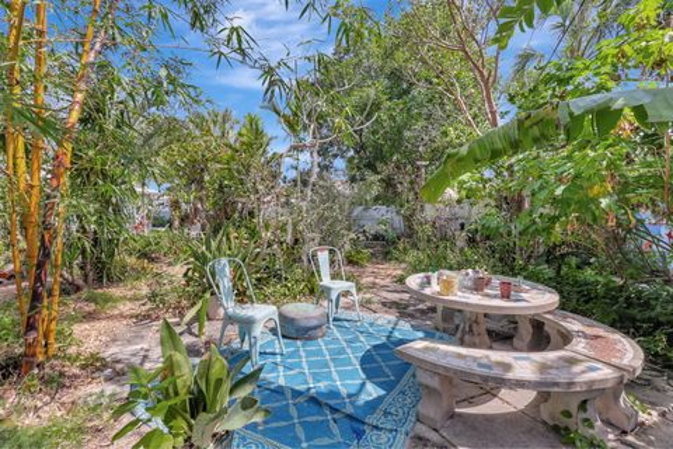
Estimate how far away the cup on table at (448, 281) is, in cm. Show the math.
Endpoints: (448, 270), (448, 296)
Physical span ≈ 22.4 cm
Apparent span = 296 - 270 = 26 px
Focal length ≈ 360 px
Distance = focal length · physical span / apparent span = 360 · 22.4 / 26 = 310.2 cm
